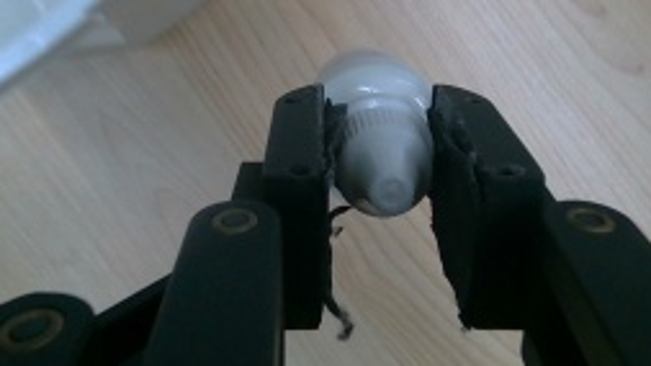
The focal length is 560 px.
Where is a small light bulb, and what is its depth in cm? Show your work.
Location: (376, 132)
Edges: (340, 137), (427, 126)
Apparent span = √((427 − 340)² + (137 − 126)²) = 88 px
Real span ≈ 1.6 cm
Distance = focal length × real span ÷ apparent span = 560 × 1.6 ÷ 88 = 10.2 cm
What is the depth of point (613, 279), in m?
0.061
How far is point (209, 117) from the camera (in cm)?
27.0
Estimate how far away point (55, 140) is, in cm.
27.5
